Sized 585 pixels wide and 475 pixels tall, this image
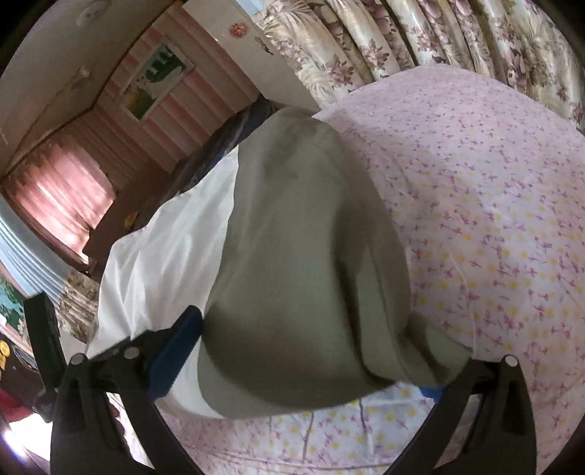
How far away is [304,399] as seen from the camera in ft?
0.267

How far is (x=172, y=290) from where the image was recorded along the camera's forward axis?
186 mm

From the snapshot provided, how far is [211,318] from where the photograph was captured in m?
0.113

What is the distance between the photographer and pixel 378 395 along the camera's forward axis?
0.283 feet

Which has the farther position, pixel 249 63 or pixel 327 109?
pixel 249 63

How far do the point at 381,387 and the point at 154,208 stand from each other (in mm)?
2537

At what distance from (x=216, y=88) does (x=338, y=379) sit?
3.362 meters

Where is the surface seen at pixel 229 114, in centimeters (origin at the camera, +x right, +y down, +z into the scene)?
(-91.6, -180.5, 277.2)

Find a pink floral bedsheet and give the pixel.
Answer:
(493,219)

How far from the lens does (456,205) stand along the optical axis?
0.116 m

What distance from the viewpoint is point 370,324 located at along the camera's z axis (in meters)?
0.082

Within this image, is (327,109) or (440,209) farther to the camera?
(327,109)

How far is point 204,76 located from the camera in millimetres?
2273

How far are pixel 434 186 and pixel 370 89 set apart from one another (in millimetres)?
274

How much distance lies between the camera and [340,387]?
80 millimetres

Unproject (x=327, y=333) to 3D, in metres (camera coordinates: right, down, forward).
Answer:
(0.014, 0.039, 0.088)

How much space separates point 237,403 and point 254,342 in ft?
0.119

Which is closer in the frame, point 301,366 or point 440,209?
point 301,366
